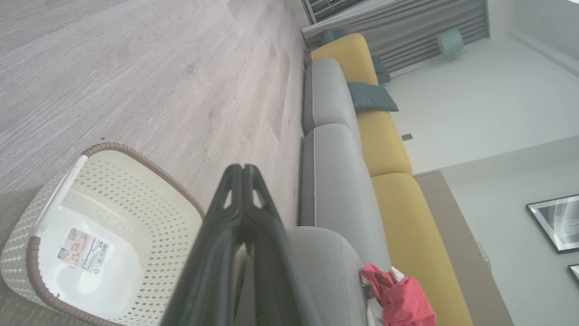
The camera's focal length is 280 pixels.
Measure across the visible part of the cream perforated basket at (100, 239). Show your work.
Actual span ≈ 23.2 cm
Edges: (69, 314), (137, 154)
Span in pixels = √((137 − 69)² + (314 − 154)²) = 174 px
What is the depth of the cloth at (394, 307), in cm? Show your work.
Actual span ≈ 14.7 cm
Edges: (367, 312), (428, 303)
Span in pixels = √((428 − 367)² + (312 − 303)²) = 62 px
Depth = focal length × actual span ÷ span in pixels = 280 × 14.7 ÷ 62 = 66.4 cm
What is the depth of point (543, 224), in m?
2.14
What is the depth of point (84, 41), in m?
0.62
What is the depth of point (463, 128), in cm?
283.5
